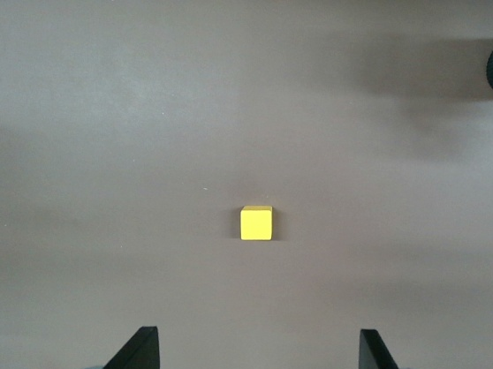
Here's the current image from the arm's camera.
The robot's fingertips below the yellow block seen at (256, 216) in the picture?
yes

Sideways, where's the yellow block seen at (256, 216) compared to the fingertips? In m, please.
left 0.031 m

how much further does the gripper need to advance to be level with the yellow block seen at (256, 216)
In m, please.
roughly 0.394 m

